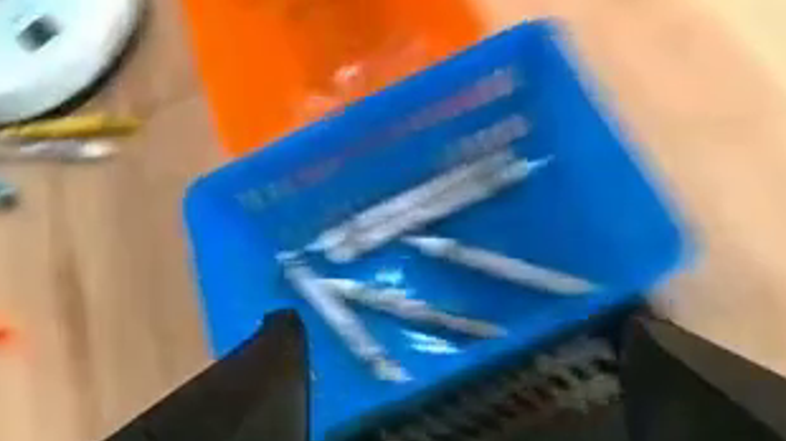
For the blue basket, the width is 151 millimeters.
